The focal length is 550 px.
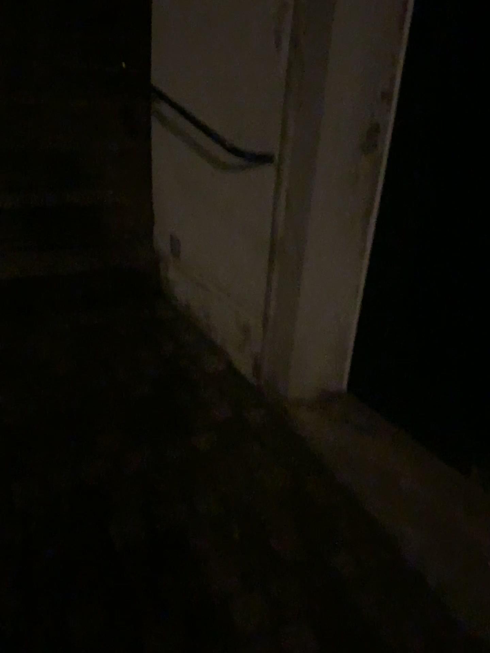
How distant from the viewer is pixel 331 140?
4.57ft

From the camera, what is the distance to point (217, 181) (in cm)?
190

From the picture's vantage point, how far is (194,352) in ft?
6.85

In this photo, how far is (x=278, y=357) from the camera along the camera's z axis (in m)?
1.72

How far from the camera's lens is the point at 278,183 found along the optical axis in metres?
1.58

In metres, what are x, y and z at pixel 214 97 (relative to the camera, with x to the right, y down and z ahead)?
(-0.10, -0.74, 1.83)

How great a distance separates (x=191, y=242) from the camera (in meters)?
2.14

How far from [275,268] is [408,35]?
0.70 m

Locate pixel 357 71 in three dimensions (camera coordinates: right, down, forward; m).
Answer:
(0.28, -0.61, 1.35)

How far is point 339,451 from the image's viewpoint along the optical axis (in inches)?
62.1

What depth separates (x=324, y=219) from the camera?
4.86 feet

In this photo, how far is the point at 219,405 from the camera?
1.84 meters

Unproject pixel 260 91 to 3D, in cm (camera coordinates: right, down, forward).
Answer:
(5, -66, 160)

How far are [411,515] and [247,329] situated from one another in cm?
79
